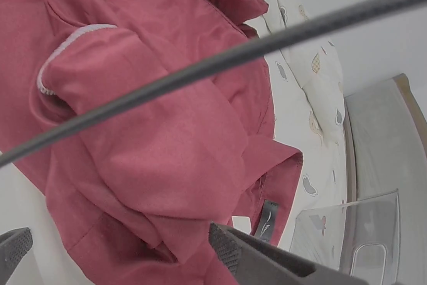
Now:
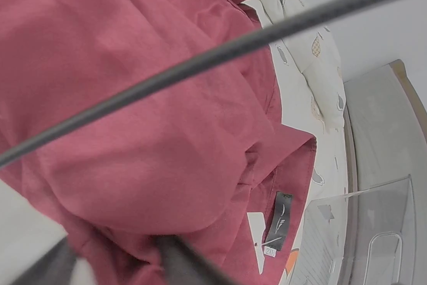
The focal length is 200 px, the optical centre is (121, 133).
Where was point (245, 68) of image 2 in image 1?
[241, 86]
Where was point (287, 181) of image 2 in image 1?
[274, 190]
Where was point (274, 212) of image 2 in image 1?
[260, 218]
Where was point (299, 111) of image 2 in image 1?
[296, 125]
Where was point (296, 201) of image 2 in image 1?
[281, 209]
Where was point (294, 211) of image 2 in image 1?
[279, 218]
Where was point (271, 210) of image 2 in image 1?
[258, 216]
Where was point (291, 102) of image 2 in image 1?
[287, 117]
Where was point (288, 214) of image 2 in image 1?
[273, 221]
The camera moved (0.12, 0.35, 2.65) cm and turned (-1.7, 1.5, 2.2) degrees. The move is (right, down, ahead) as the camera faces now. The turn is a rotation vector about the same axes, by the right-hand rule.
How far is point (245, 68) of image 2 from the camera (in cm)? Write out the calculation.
Same point in image 1: (241, 86)
Lens distortion: too large to triangulate
Estimated depth ≈ 18.9 cm
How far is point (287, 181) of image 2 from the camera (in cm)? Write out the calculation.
Same point in image 1: (274, 190)
Lens distortion: too large to triangulate
Estimated depth ≈ 15.0 cm
